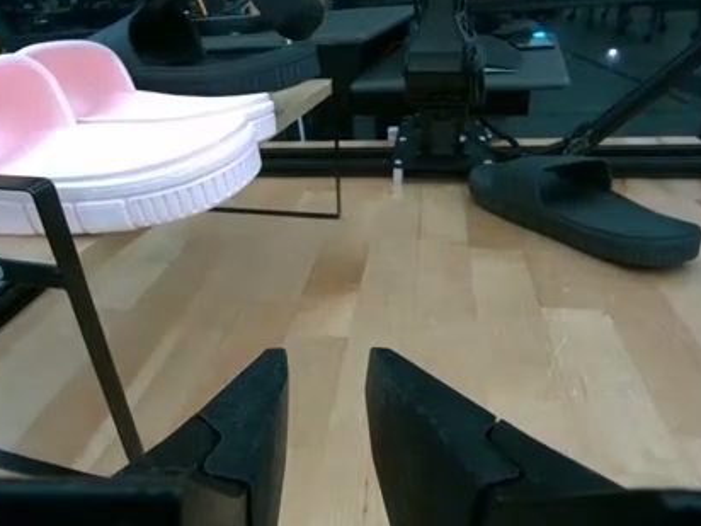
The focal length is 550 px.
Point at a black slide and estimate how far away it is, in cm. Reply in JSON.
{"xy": [548, 191], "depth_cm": 54.0}
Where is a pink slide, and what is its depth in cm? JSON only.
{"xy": [140, 174], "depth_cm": 22.2}
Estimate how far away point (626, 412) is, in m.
0.322
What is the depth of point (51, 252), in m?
0.226
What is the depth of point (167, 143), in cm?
23.6
